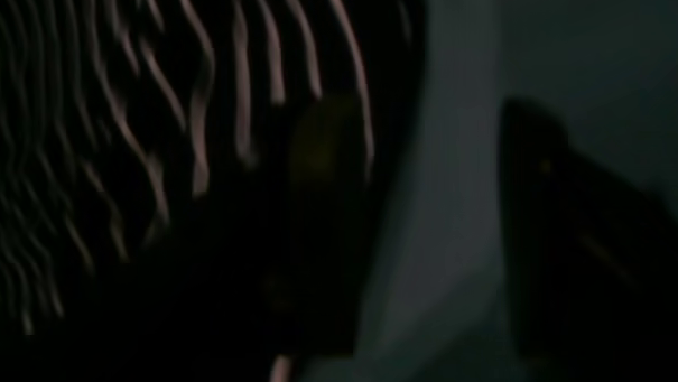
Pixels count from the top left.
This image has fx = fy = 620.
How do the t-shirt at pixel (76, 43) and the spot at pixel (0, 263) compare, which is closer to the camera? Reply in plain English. Looking at the t-shirt at pixel (76, 43) and the spot at pixel (0, 263), what sits nearer the lens is the t-shirt at pixel (76, 43).
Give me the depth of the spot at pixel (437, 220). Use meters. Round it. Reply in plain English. The spot at pixel (437, 220) is at a depth of 0.20 m.
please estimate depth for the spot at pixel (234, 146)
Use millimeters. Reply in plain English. From the viewpoint of this photo, the spot at pixel (234, 146) is 268 mm away.
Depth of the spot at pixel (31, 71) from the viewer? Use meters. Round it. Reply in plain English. From the lens, the spot at pixel (31, 71) is about 0.40 m away.
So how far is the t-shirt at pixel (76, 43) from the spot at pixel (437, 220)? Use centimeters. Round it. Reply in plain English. The 3D distance between the t-shirt at pixel (76, 43) and the spot at pixel (437, 220) comes to 26 cm.
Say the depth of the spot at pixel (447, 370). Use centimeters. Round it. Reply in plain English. Along the camera's viewing axis, the spot at pixel (447, 370) is 20 cm out.
